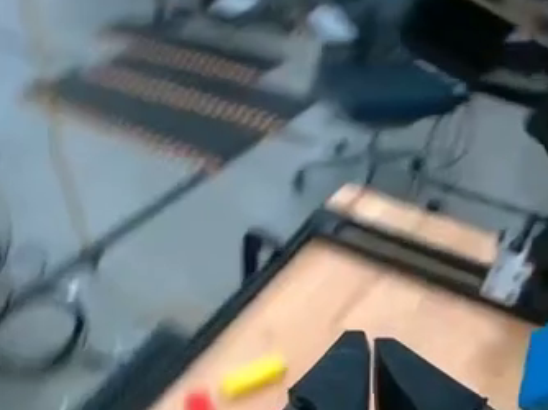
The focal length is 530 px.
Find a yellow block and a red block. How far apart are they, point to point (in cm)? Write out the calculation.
Yellow block: at (253, 376), depth ≈ 63.3 cm
Red block: at (199, 407), depth ≈ 59.3 cm
Difference across the image ≈ 6.2 cm
Depth difference = 63.3 - 59.3 = 4.0 cm
Distance = √(difference across the image² + depth difference²) = √(6.2² + 4.0²) = 7.4 cm
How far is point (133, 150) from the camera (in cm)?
267.2
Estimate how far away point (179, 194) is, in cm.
240.1
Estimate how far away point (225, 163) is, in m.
2.65
